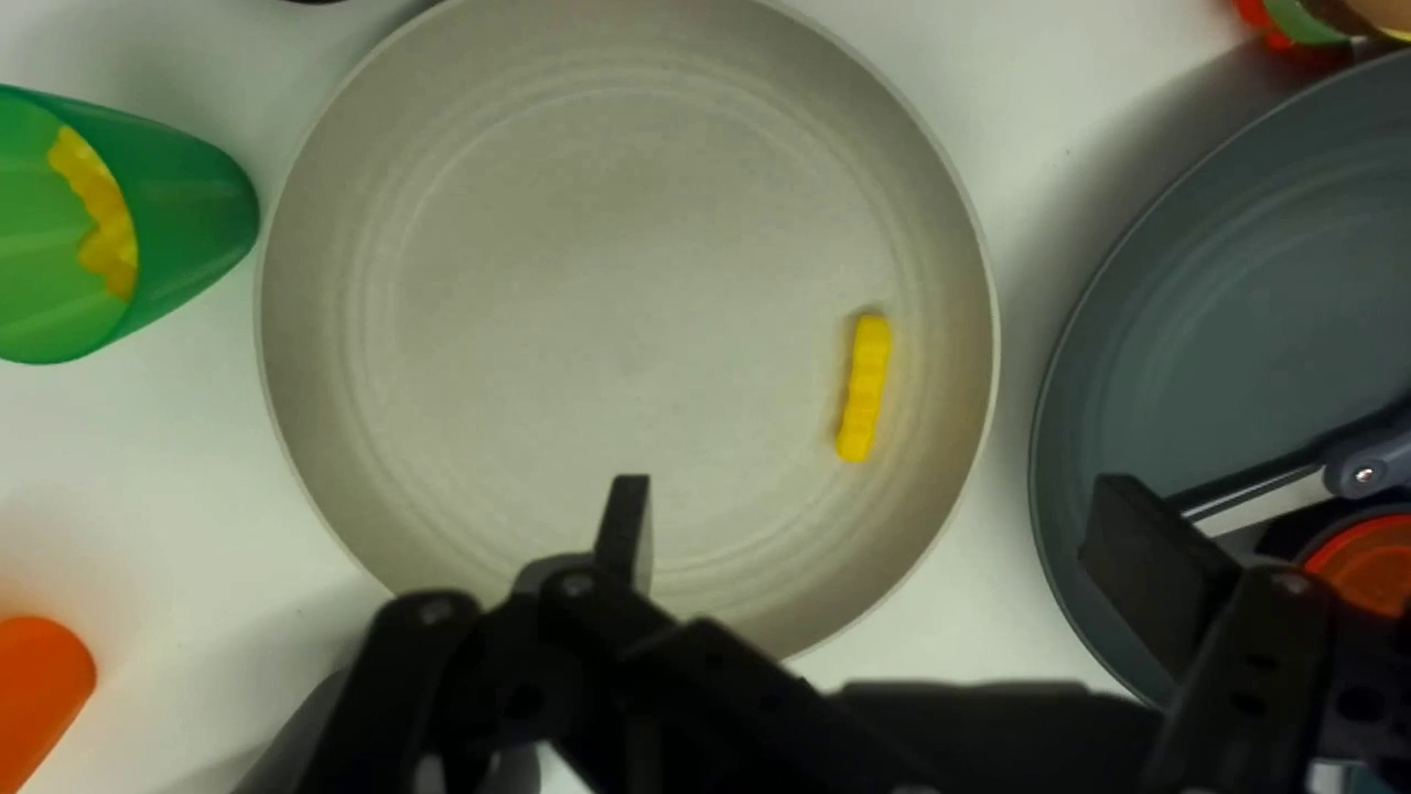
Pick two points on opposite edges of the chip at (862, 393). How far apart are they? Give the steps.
Physical size: about 5.3 cm
Opposite edges: (851, 460), (877, 314)
Size in pixels = sqrt((877 - 851)^2 + (460 - 314)^2) = 148 px
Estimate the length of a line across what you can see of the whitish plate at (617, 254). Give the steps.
Physical size: about 25.1 cm
Opposite edges: (268, 243), (995, 368)
Size in pixels = sqrt((995 - 268)^2 + (368 - 243)^2) = 738 px
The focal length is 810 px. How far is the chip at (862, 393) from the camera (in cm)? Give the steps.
Distance = focal length * physical size / size in pixels = 810 * 5.3 / 148 = 29.0 cm
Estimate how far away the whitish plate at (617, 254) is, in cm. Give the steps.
Distance = focal length * physical size / size in pixels = 810 * 25.1 / 738 = 27.5 cm
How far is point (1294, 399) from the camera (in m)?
0.287
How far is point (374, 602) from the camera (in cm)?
34.7
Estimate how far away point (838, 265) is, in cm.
28.6
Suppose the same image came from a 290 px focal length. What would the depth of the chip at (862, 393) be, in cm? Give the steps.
Distance = focal length * physical size / size in pixels = 290 * 5.3 / 148 = 10.4 cm
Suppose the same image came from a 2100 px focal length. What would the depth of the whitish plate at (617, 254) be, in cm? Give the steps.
Distance = focal length * physical size / size in pixels = 2100 * 25.1 / 738 = 71.4 cm
